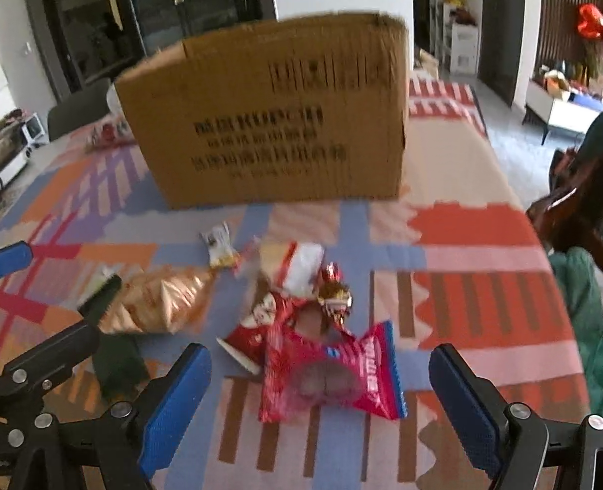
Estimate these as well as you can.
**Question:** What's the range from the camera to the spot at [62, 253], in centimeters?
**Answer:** It's roughly 29.9 centimeters from the lens.

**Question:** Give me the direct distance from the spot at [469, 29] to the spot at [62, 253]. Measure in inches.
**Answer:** Best guess: 146.1 inches.

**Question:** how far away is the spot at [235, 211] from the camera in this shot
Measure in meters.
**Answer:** 0.287 meters.

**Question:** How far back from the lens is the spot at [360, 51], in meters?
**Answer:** 0.168 meters.

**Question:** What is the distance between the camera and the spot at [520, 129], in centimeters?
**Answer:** I'd estimate 177.3 centimeters.

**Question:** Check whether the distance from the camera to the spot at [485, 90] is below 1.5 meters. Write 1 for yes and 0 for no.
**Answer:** 0

